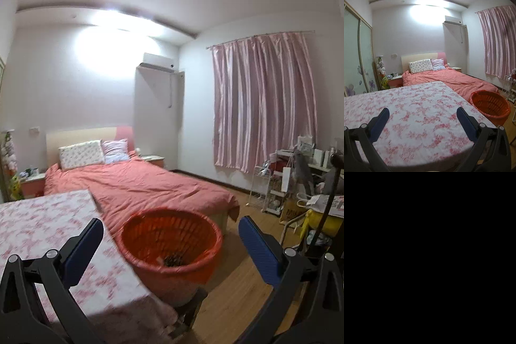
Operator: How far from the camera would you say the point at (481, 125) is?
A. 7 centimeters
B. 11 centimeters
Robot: A. 7 centimeters
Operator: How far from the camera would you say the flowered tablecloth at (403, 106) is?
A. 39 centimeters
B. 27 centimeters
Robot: A. 39 centimeters
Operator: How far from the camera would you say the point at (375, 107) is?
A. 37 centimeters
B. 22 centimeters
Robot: A. 37 centimeters
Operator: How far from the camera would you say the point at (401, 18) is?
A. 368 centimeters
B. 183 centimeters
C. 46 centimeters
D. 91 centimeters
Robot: B. 183 centimeters
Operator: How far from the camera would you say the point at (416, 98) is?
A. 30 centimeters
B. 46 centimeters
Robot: B. 46 centimeters
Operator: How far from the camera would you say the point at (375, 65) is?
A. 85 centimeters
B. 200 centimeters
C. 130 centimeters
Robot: B. 200 centimeters
